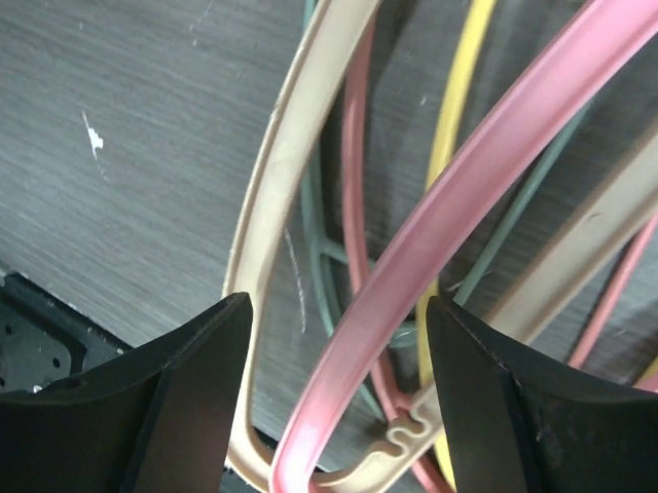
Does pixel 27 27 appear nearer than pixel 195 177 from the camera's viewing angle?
No

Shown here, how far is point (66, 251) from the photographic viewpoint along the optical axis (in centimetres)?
25.2

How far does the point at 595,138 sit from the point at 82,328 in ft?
0.880

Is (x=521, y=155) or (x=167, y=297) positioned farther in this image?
(x=167, y=297)

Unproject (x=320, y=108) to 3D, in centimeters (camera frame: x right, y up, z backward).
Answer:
(-0.2, 4.2, -13.5)

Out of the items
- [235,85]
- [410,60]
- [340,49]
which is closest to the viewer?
[340,49]

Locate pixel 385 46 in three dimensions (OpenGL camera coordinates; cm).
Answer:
(2.1, 7.5, -16.6)

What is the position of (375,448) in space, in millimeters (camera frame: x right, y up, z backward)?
(17, -74, -162)

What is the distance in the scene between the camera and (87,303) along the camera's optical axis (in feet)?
0.831

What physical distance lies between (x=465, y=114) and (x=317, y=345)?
0.116 meters

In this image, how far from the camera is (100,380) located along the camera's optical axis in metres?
0.077

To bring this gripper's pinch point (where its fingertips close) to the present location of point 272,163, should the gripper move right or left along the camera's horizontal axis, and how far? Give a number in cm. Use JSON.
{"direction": "left", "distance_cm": 2.0}

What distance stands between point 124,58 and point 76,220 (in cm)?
9.1

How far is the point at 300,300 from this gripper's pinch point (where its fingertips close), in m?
0.054

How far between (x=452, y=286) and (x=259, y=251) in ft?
0.251

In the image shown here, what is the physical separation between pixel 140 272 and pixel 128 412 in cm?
18.1

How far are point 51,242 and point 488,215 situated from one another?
235 millimetres

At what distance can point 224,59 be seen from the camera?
192 millimetres

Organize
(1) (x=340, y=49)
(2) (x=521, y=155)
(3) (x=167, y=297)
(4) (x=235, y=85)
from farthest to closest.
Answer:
1. (3) (x=167, y=297)
2. (4) (x=235, y=85)
3. (1) (x=340, y=49)
4. (2) (x=521, y=155)

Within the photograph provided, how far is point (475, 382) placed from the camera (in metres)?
0.093

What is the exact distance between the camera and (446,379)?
120 millimetres

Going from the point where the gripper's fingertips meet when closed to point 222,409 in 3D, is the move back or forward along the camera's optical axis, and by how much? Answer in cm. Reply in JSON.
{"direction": "back", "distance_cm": 3.4}

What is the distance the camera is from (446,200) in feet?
0.381

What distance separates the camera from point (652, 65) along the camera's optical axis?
135mm

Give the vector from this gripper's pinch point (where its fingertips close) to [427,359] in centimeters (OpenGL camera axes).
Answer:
(3.6, -2.5, -2.4)

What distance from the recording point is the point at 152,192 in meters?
0.221

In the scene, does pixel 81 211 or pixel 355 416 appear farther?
pixel 81 211
